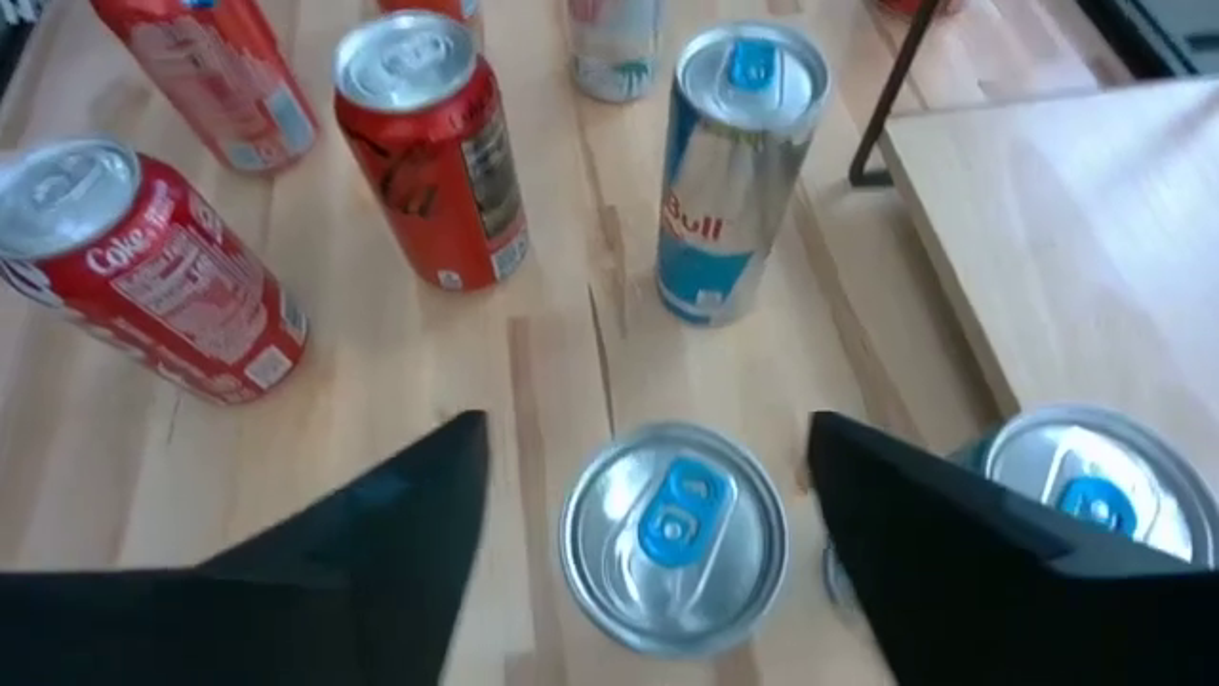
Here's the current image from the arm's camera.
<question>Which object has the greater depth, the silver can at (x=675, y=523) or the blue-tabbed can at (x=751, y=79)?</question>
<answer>The blue-tabbed can</answer>
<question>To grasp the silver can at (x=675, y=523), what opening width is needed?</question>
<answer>50 mm</answer>
